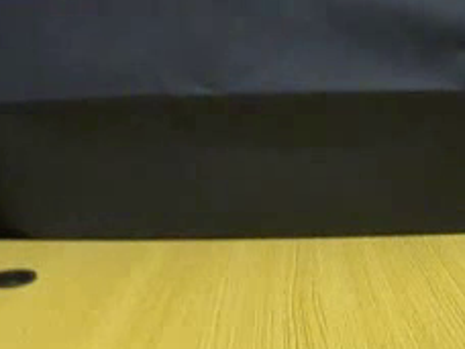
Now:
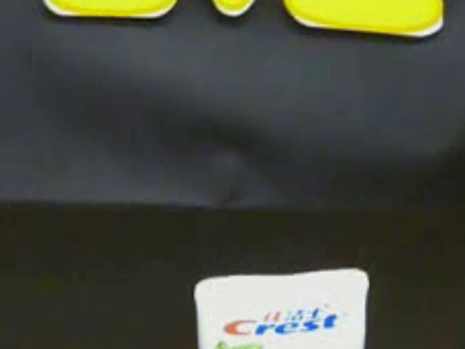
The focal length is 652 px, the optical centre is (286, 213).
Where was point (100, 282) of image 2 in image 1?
[376, 148]
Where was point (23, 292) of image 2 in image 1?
[325, 154]
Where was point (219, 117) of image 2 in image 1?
[458, 25]
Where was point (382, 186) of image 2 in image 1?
out of view
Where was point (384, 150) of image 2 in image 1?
out of view
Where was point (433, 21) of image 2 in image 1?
out of view
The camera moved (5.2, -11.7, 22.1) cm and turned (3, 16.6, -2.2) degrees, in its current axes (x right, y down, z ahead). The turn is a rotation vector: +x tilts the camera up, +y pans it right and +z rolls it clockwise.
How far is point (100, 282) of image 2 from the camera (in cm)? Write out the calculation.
In image 1: (376, 148)
Lens distortion: too large to triangulate
Estimated depth ≈ 54.0 cm
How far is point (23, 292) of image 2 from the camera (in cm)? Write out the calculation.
In image 1: (325, 154)
Lens distortion: too large to triangulate
Estimated depth ≈ 51.7 cm
